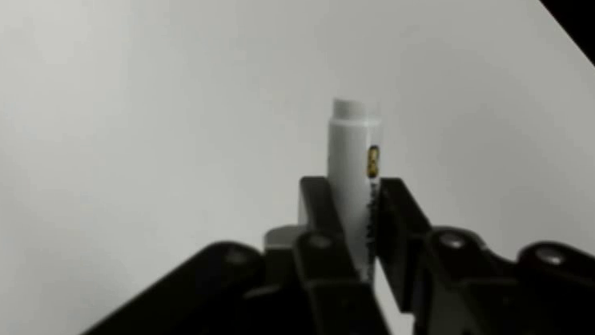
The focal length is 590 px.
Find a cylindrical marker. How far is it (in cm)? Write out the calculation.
Location: (355, 123)
Endpoints: (332, 189), (378, 190)
Size in pixels = sqrt((378 - 332)^2 + (190 - 189)^2) = 46 px
True size ≈ 1.3 cm
Distance = focal length * true size / size in pixels = 590 * 1.3 / 46 = 16.7 cm
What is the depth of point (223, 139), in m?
0.36
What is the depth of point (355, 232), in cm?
16.0
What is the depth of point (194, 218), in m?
0.34
